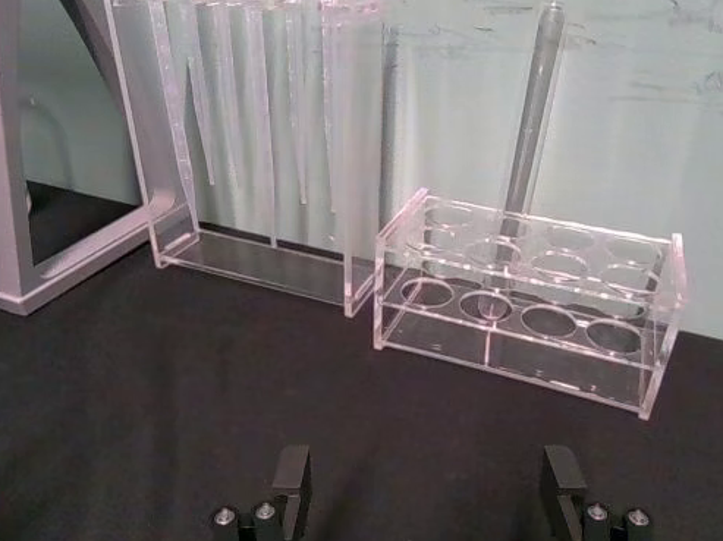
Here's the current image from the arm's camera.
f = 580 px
- camera depth of the low rack located at (528, 296): 36 cm
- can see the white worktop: no
- depth at the spot at pixel (342, 436): 28 cm
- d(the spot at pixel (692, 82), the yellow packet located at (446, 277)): not in frame
